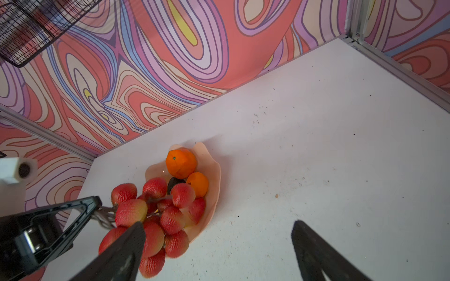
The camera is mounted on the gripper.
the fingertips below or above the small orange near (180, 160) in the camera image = below
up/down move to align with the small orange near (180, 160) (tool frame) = down by 4.9in
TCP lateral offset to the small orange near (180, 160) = left by 3.3in
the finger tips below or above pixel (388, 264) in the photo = above
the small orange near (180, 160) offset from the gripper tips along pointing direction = 10.1in
